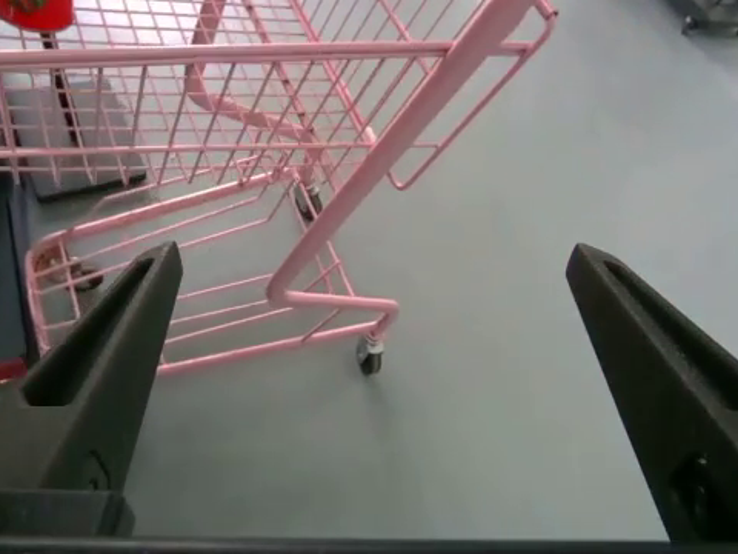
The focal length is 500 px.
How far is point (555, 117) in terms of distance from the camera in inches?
66.54

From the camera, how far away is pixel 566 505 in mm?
1082

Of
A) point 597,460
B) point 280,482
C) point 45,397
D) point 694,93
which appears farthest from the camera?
point 694,93

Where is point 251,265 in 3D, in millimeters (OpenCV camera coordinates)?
(-255, -24, 1062)

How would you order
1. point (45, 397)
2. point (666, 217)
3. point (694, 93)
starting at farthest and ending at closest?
point (694, 93) → point (666, 217) → point (45, 397)

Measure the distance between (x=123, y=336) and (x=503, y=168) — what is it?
59.20 inches

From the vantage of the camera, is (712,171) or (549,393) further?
(712,171)

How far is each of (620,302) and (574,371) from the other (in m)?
1.257

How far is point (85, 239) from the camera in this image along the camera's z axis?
3.151ft

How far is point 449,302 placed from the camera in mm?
1221

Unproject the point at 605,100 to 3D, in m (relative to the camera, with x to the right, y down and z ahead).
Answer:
(0.833, -0.627, 1.844)

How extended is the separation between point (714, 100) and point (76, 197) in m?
2.364

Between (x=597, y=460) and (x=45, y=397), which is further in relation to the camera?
(x=597, y=460)

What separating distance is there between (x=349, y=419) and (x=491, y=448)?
0.317 metres

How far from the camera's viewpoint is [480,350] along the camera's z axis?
3.909 ft

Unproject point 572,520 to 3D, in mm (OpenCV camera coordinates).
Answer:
(419, 506, 1070)

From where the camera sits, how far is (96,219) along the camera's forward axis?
3.295 feet

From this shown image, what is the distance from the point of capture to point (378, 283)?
1.172 m

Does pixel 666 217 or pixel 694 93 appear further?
pixel 694 93

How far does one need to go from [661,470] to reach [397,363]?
1023 millimetres

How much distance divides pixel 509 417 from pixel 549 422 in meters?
0.104

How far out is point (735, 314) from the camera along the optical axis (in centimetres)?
156.4

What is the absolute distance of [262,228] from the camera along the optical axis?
3.625 ft
